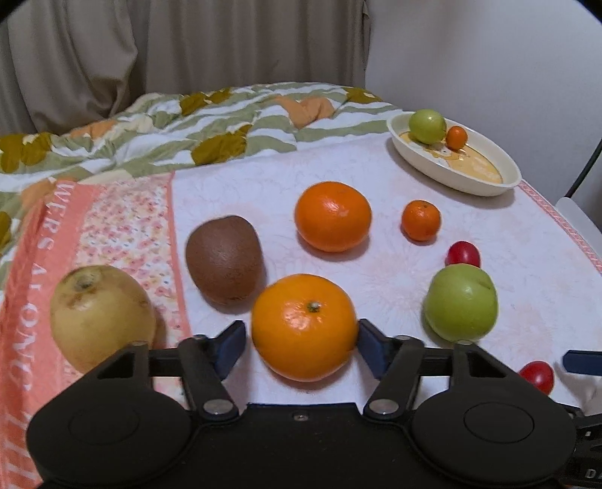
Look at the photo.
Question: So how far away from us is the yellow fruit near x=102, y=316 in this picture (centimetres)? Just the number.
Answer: 11.7

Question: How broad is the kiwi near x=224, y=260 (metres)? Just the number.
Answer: 0.049

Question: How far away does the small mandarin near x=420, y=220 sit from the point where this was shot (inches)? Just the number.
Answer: 8.5

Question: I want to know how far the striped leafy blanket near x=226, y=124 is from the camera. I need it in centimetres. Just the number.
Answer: 76.1

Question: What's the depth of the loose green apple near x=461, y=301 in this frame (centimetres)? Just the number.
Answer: 14.4

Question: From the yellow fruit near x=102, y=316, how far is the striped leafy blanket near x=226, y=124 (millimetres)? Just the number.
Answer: 793

